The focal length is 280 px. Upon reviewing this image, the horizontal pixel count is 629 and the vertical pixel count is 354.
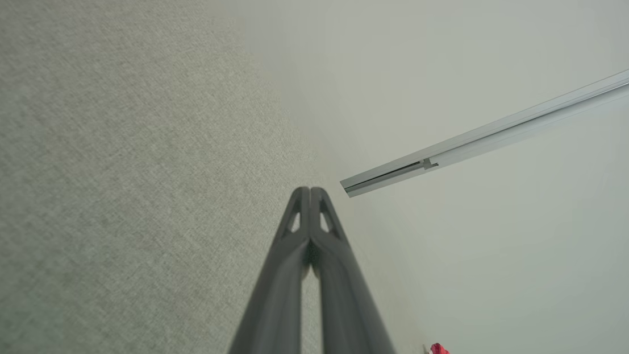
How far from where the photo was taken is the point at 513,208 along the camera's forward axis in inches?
27.81

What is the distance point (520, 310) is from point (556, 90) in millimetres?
674

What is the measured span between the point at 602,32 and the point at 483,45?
0.22 m

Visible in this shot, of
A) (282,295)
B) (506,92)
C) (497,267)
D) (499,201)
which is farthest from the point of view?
(497,267)

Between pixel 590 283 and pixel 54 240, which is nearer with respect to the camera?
pixel 54 240

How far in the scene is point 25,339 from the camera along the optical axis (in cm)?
10.0

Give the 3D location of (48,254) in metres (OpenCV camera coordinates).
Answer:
(-0.113, 0.033, 0.114)

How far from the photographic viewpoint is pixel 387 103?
2.180 ft

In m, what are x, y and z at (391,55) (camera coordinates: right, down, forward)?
(0.172, -0.270, 0.613)

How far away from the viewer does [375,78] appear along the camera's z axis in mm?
644

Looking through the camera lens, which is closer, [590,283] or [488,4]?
[488,4]

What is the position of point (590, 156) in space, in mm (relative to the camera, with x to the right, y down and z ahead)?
(630, -47, 604)

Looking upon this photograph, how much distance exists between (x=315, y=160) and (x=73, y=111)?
0.898ft

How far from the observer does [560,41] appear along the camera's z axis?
52.5cm

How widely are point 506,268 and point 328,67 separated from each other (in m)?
0.76

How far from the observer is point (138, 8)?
0.683ft

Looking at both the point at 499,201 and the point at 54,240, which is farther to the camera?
the point at 499,201

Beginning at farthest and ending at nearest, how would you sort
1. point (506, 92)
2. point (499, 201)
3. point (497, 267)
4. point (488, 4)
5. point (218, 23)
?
1. point (497, 267)
2. point (499, 201)
3. point (506, 92)
4. point (488, 4)
5. point (218, 23)

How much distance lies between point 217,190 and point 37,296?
0.11m

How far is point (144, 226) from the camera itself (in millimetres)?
152

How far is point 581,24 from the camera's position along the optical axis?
19.79 inches

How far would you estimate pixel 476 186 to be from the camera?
0.71 meters

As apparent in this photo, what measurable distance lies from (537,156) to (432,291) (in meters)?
0.52
